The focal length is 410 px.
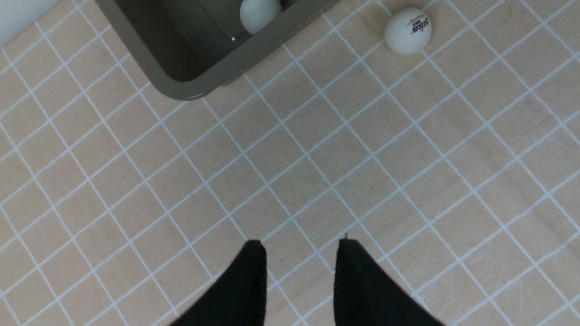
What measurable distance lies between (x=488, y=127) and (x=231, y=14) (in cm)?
26.7

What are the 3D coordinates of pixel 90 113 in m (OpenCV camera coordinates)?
(-0.209, -0.057, 0.427)

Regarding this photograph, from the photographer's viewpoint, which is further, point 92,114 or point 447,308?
point 92,114

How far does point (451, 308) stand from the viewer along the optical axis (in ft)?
1.17

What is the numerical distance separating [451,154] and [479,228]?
69mm

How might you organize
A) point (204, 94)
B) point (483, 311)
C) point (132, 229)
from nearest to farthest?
point (204, 94) → point (483, 311) → point (132, 229)

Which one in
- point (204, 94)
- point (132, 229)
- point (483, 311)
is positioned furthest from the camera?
point (132, 229)

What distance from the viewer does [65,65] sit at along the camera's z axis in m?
0.44

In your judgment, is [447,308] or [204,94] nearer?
[204,94]

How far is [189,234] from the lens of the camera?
39.9 centimetres

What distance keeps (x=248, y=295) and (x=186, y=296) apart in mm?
336

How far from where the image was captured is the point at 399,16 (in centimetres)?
35.1

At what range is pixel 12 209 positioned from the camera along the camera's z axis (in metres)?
0.43

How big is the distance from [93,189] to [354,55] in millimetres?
294

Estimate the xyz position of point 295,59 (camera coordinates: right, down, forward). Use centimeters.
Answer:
(0.3, -10.6, 39.9)

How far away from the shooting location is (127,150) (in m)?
0.42

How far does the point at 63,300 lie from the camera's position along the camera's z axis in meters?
0.41

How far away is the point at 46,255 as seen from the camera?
1.377 ft

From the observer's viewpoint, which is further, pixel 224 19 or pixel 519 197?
pixel 224 19

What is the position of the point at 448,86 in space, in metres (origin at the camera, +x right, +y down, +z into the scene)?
(0.143, -0.075, 0.375)

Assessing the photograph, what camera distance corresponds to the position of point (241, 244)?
1.282ft

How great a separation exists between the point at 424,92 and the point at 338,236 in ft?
0.51

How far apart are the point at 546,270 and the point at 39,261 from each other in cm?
48.1
